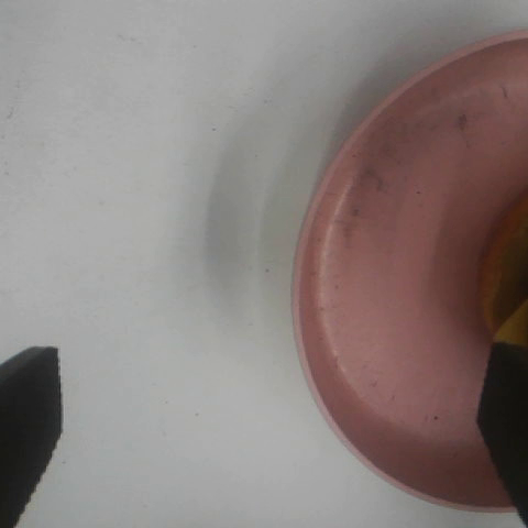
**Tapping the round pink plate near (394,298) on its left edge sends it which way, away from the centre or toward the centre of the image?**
away from the centre

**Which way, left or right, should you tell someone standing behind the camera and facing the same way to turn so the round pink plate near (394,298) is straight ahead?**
right

